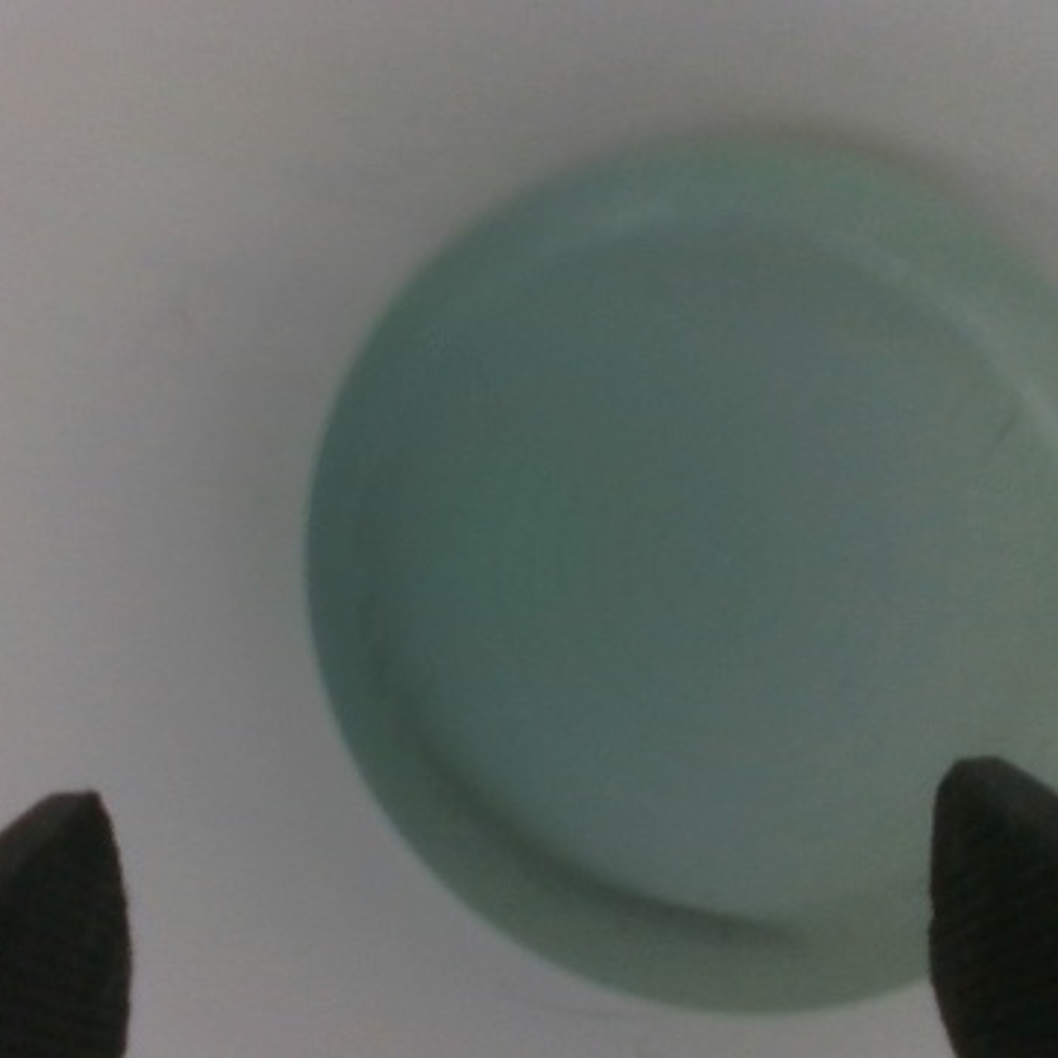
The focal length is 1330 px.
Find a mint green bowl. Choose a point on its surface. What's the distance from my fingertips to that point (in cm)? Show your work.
Where the fingertips would meet: pixel (540, 876), depth ≈ 11.9 cm
Mint green bowl: pixel (742, 553), depth ≈ 29.6 cm
Ahead = object depth − fingertip depth = 29.6 − 11.9 = 17.7 cm
Right of the fingertips ≈ 5.1 cm
Down from the fingertips ≈ -2.6 cm
Total distance = √(ahead² + right² + down²) = √(17.7² + 5.1² + (-2.6)²) = 18.6 cm
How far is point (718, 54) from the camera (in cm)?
31.3
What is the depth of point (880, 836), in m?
0.29
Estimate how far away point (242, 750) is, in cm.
28.3
